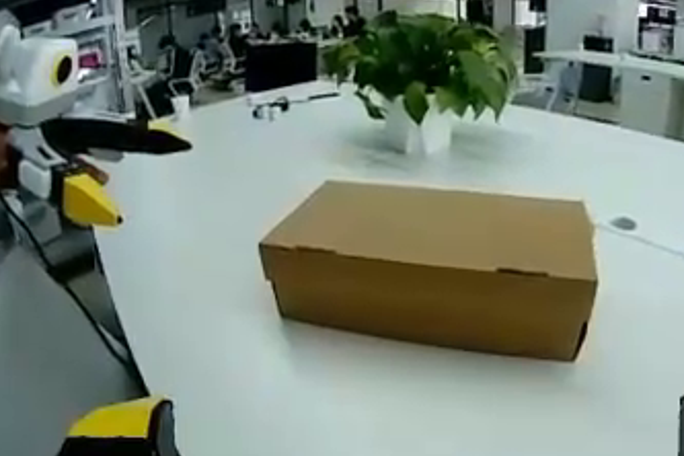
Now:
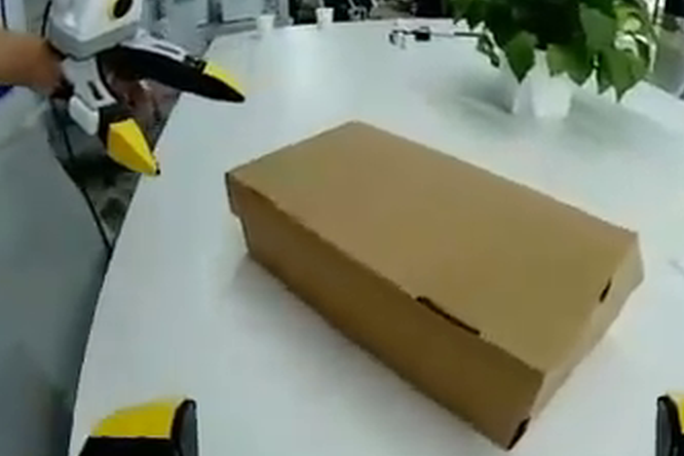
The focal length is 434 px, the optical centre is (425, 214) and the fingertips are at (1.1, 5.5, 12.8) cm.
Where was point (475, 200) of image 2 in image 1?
[472, 210]
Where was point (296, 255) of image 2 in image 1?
[352, 290]
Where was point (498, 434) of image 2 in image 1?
[562, 351]
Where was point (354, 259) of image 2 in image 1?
[429, 266]
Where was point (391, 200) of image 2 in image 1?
[417, 225]
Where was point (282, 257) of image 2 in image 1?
[333, 299]
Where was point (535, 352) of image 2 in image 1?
[584, 273]
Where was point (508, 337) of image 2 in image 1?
[562, 272]
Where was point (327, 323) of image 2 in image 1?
[384, 338]
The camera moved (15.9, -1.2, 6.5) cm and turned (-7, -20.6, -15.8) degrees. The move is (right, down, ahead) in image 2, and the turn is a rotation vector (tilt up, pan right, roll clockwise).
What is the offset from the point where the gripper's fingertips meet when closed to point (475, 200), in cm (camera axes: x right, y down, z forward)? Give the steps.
Same point in image 1: (472, 210)
Lens distortion: small
With the camera's turn undone = (472, 210) rotated by (7, 20.6, 15.8) degrees = (650, 191)
Shift in x = 650 - 475 = 175 px
Pixels from centre = 650 - 425 = 225 px
Depth = (focal length * move right - pixels from centre * move ahead) / shift = (434 * 15.9 - 225 * 6.5) / 175 = (6900.6 - 1462.5) / 175 = 5438.1 / 175 = 31.1 cm
Right of the camera = (x - centre x) * depth / focal length = (475 - 425) * 31.1 / 434 = 3.6 cm
Down from the camera = (y - centre y) * depth / focal length = (200 - 214) * 31.1 / 434 = -1.0 cm
Offset = (right, down, depth) - fingertips = (3.6, -1.0, 31.1) - (1.1, 5.5, 12.8) = (2.5, -6.5, 18.3) cm
Is that point where the fingertips would close? no
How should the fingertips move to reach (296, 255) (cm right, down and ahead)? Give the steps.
Same point in image 1: (352, 290)
Lens distortion: small
With the camera's turn undone = (352, 290) rotated by (7, 20.6, 15.8) degrees = (497, 235)
Shift in x = 497 - 296 = 201 px
Pixels from centre = 497 - 425 = 72 px
Depth = (focal length * move right - pixels from centre * move ahead) / shift = (434 * 15.9 - 72 * 6.5) / 201 = (6900.6 - 468) / 201 = 6432.6 / 201 = 32.0 cm
Right of the camera ≈ -9.8 cm
Down from the camera ≈ 3.1 cm
Offset = (right, down, depth) - fingertips = (-9.8, 3.1, 32.0) - (1.1, 5.5, 12.8) = (-10.9, -2.4, 19.2) cm
Is that point where the fingertips would close? no
